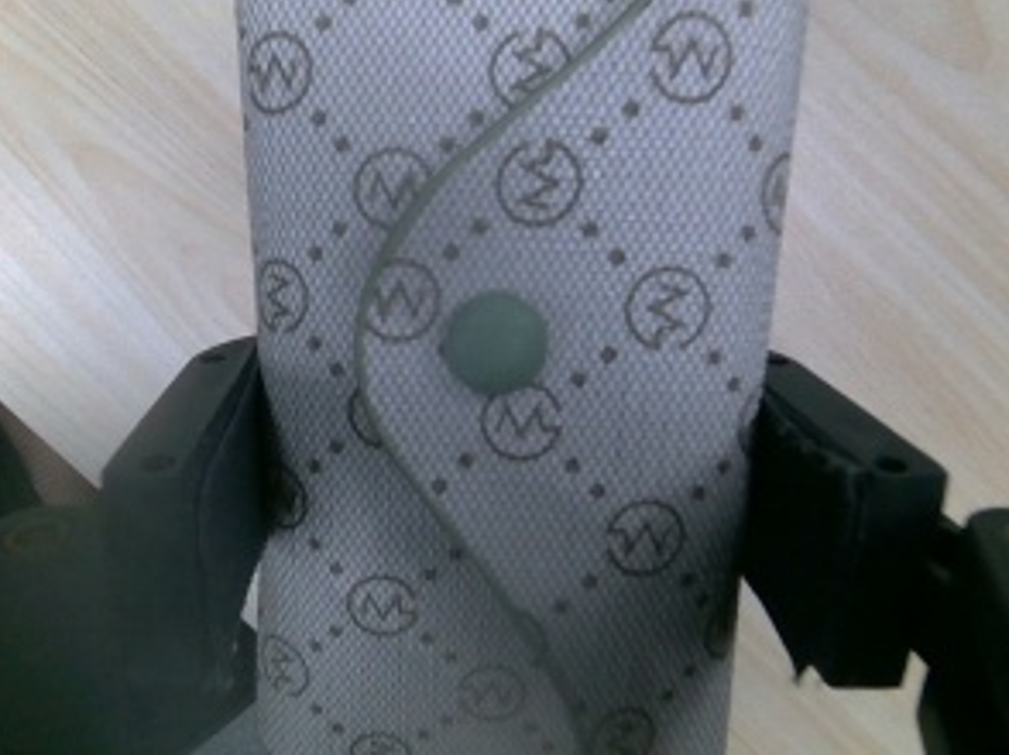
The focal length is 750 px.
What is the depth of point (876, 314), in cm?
18.8
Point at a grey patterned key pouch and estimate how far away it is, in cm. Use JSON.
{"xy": [523, 104], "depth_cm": 6.9}
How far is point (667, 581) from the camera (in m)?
0.08
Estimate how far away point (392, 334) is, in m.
0.07
